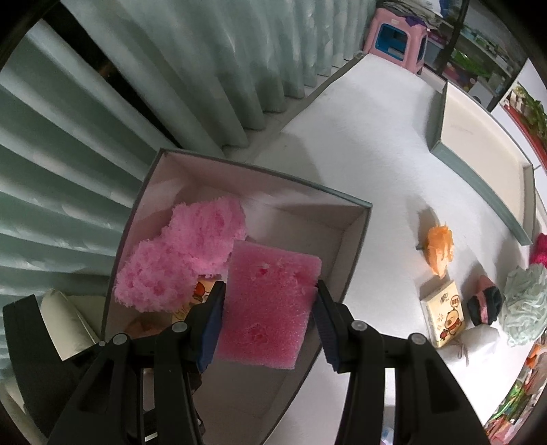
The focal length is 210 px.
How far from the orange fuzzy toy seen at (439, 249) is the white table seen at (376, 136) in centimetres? 17.4 cm
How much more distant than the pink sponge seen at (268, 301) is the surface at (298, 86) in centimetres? 71.5 cm
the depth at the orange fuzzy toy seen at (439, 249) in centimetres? 17.6 cm
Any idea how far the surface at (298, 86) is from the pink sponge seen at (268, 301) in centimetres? 103.1 cm
